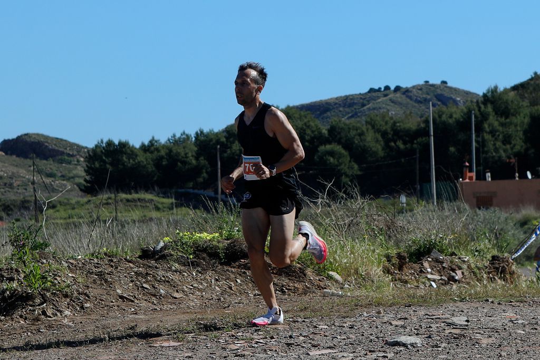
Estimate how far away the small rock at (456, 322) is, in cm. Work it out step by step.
Edge pixels: (443, 321), (469, 320)
Real span: about 18.7 cm
Span in pixels = sqrt((469 - 443)^2 + (321 - 320)^2) = 26 px
Focal length: about 1320 px
Distance from the camera = focal length * real span / span in pixels = 1320 * 18.7 / 26 = 949.4 cm
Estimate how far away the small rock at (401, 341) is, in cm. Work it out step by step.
Edge pixels: (385, 341), (421, 341)
Real span: about 23.0 cm
Span in pixels = 421 - 385 = 36 px
Distance from the camera = focal length * real span / span in pixels = 1320 * 23.0 / 36 = 843.3 cm
